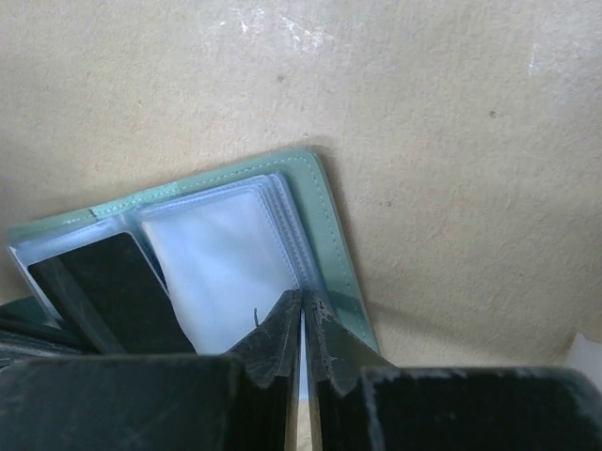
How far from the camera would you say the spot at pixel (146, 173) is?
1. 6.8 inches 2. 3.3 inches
1. 6.8 inches
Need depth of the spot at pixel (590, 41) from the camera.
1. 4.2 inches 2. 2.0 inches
1. 4.2 inches
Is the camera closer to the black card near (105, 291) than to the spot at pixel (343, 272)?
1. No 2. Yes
1. No
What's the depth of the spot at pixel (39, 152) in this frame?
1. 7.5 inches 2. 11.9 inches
1. 7.5 inches
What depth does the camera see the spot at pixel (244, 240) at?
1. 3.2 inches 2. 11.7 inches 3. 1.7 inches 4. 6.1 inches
4. 6.1 inches
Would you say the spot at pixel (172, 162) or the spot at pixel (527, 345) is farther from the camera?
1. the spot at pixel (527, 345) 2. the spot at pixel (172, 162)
2. the spot at pixel (172, 162)
